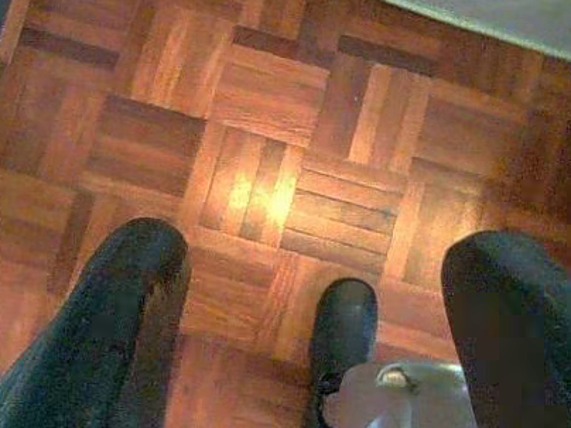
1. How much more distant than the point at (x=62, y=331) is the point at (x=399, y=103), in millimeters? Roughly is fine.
I'd say 613 mm.
